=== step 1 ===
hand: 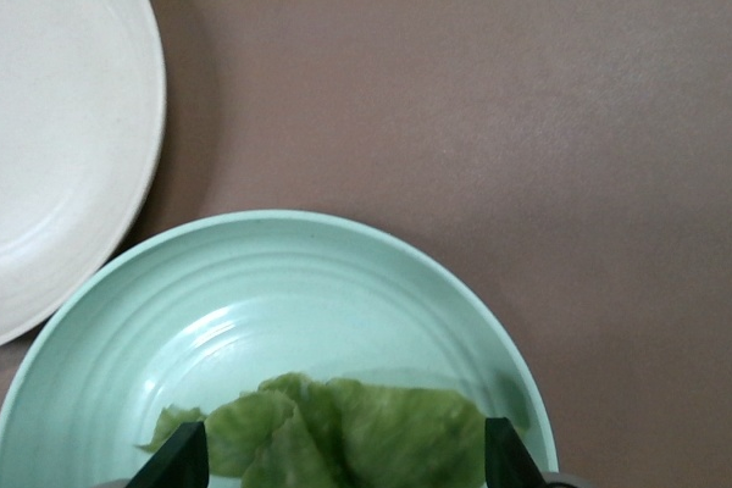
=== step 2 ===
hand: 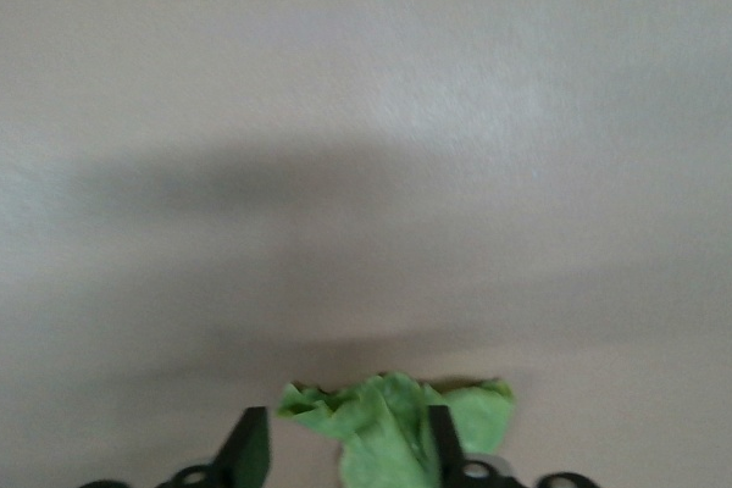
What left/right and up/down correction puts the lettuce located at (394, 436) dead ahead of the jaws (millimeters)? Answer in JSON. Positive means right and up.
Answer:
{"right_mm": 19, "up_mm": -30}
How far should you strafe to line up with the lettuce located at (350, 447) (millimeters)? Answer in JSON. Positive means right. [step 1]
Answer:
{"right_mm": 1}
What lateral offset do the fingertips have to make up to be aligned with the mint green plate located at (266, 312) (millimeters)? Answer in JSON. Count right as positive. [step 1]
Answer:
{"right_mm": -32}
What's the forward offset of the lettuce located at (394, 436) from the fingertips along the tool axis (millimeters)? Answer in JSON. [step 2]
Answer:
{"estimate_mm": 51}
